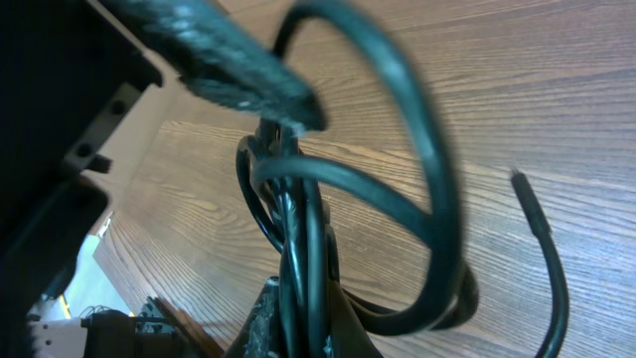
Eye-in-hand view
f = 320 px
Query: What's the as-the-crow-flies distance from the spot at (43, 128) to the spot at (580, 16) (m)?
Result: 0.485
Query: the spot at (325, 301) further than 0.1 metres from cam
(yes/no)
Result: no
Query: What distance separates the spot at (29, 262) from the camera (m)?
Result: 0.106
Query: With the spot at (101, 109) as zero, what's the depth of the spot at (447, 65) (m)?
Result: 0.318
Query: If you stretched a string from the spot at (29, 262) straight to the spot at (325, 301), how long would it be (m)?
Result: 0.102
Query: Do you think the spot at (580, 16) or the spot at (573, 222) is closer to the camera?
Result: spot at (573, 222)
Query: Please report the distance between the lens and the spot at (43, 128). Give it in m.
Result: 0.101
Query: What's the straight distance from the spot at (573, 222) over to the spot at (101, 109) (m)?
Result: 0.358
